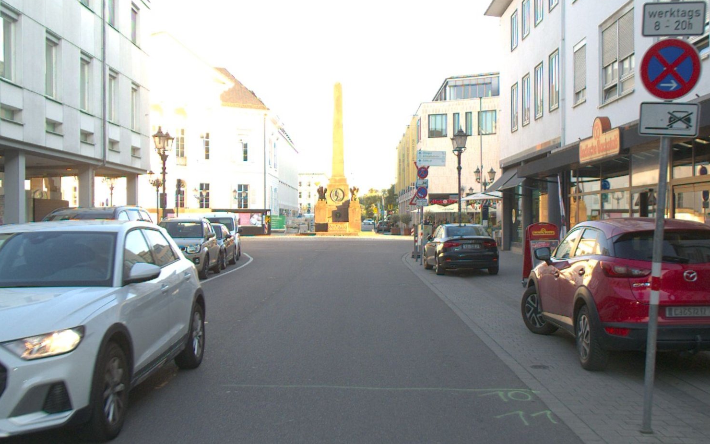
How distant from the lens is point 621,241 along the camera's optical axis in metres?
7.98

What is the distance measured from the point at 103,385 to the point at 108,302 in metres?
0.61

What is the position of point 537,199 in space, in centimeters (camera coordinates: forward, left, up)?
(3317, -787, 93)

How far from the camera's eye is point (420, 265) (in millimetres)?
26367

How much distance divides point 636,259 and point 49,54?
2426 centimetres

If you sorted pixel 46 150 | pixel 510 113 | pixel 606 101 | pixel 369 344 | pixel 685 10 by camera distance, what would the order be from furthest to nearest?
pixel 510 113 → pixel 46 150 → pixel 606 101 → pixel 369 344 → pixel 685 10

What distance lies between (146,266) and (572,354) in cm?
513

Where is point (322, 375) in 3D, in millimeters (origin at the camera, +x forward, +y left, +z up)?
(7679, 319, -1444)

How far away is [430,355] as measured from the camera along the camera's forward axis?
28.9ft

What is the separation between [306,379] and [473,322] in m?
4.78

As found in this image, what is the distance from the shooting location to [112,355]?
17.5ft

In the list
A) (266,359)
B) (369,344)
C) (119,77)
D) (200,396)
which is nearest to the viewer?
(200,396)

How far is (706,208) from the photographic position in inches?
677

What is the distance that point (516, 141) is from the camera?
34393 millimetres

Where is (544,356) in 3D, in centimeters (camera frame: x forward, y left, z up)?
(879, -216, -146)

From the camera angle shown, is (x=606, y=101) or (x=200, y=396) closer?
(x=200, y=396)

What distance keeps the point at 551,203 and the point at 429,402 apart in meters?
23.3

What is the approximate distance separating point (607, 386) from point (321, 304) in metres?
7.24

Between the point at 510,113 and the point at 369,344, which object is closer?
the point at 369,344

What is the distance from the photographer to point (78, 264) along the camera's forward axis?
26.9ft

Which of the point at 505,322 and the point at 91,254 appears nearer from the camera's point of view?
the point at 91,254

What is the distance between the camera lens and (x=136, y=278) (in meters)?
6.23

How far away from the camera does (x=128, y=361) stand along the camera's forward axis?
220 inches
